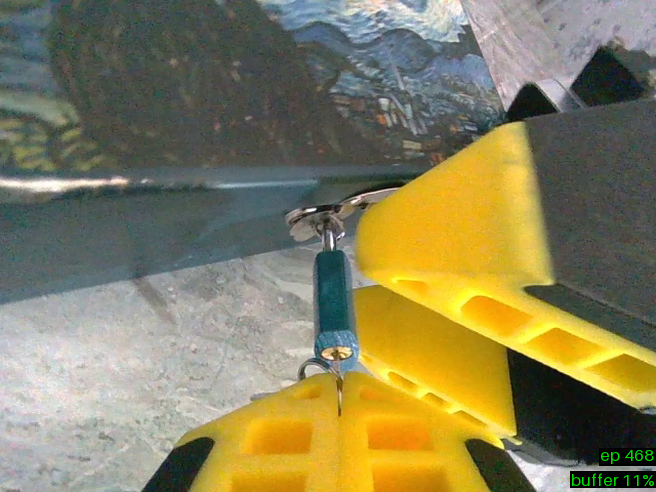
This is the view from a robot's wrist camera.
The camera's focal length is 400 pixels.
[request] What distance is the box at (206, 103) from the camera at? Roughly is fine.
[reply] About 3 in.
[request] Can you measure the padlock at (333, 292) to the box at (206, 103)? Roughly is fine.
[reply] My estimate is 2 in.
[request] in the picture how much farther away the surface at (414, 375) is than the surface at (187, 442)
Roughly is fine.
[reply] It's 2 in deeper.
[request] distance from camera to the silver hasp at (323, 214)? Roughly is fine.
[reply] The silver hasp at (323, 214) sits about 4 in away.
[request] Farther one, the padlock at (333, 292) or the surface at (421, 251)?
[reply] The farther one is the padlock at (333, 292).
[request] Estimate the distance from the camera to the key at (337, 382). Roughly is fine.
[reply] Close to 3 in.
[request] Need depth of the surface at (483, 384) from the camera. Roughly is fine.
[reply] Estimated at 4 in.
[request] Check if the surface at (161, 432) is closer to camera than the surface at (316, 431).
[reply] no
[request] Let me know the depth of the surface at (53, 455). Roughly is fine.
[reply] It's about 4 in away.
